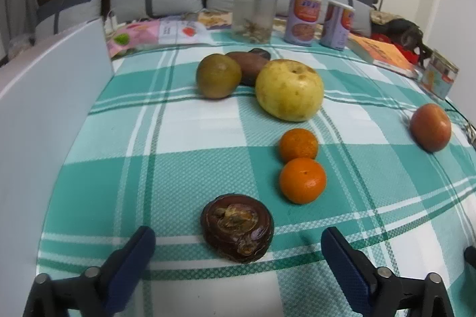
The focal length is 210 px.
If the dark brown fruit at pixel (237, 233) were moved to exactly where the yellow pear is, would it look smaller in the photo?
yes

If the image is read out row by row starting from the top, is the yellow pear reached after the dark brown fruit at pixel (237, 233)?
no

